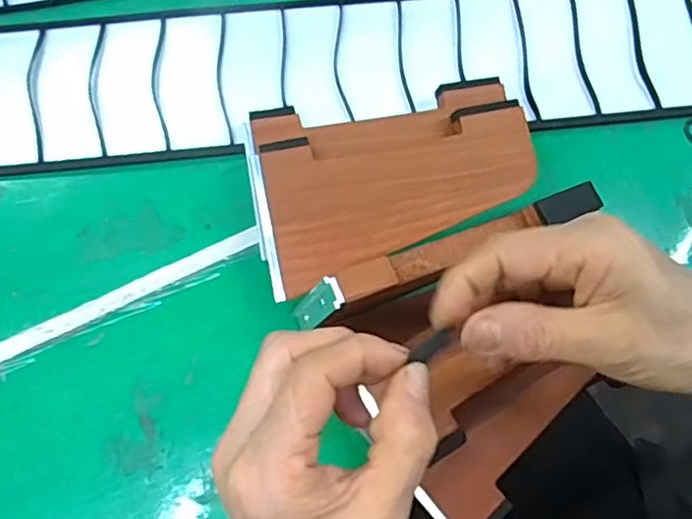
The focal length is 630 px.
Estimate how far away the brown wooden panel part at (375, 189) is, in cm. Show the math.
Edge pixels: (255, 213), (538, 172)
Real span ≈ 16.0 cm
Span in the image = √((538 − 255)² + (213 − 172)²) = 286 px
Depth = focal length × real span / span in the image = 630 × 16.0 / 286 = 35.2 cm
